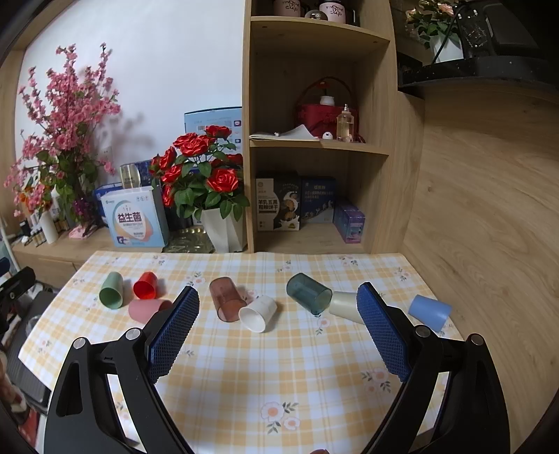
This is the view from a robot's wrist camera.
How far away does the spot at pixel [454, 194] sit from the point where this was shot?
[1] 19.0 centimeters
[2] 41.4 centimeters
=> [2]
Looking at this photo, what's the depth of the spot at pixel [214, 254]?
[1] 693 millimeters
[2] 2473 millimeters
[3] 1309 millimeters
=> [1]
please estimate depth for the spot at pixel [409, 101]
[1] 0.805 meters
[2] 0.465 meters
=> [2]
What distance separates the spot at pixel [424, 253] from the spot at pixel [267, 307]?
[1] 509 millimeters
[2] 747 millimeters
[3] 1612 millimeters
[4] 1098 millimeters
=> [1]
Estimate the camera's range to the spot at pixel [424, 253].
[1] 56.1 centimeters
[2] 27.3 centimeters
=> [1]
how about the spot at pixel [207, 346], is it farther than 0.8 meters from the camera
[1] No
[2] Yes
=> [1]
